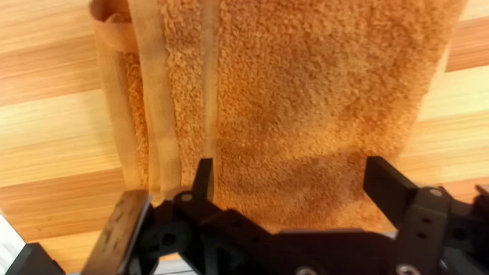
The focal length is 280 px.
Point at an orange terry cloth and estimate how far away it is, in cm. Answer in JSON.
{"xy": [274, 86], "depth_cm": 15.7}
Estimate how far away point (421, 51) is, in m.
0.148
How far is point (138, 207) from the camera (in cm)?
10.4
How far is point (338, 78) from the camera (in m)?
0.156
